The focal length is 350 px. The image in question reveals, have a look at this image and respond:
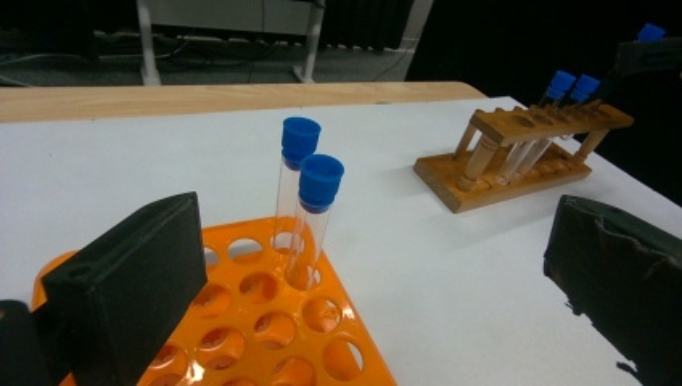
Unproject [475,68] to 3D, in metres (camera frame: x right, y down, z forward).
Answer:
(0.479, -0.449, 1.243)

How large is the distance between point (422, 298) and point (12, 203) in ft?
0.91

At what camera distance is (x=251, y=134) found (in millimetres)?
340

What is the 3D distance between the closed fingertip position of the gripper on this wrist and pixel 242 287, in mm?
85

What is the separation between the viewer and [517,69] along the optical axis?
3.591ft

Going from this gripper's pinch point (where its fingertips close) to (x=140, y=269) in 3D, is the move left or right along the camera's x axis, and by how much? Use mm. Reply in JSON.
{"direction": "left", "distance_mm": 45}

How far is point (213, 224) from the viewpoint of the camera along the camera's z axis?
248 mm

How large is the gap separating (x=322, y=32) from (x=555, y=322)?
2.35 metres

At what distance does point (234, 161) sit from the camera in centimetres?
30.4

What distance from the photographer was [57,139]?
27.4cm

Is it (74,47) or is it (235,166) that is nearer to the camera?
(235,166)

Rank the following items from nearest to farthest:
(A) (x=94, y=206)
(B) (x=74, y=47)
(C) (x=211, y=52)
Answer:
(A) (x=94, y=206) < (B) (x=74, y=47) < (C) (x=211, y=52)

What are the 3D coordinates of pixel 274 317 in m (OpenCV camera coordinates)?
(-0.032, 0.059, 0.165)

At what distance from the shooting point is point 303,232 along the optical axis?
149 mm

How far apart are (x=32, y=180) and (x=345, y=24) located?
237.6 cm

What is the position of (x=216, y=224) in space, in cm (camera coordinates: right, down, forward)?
(-8.9, 2.2, 24.8)

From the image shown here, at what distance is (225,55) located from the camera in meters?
1.93

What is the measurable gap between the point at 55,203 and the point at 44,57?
5.880 ft

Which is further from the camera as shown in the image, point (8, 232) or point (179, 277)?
point (8, 232)

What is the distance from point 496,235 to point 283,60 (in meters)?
2.01

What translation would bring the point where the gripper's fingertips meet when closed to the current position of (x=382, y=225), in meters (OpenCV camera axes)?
(0.024, 0.019, 0.173)

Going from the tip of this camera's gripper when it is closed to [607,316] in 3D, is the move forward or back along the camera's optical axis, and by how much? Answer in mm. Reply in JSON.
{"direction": "back", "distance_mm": 46}

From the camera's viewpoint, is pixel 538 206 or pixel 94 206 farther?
pixel 538 206

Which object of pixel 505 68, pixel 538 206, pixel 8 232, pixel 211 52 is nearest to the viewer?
pixel 8 232

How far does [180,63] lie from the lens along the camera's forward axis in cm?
174.6

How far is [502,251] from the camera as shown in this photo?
298mm

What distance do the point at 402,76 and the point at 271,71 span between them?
91.7cm
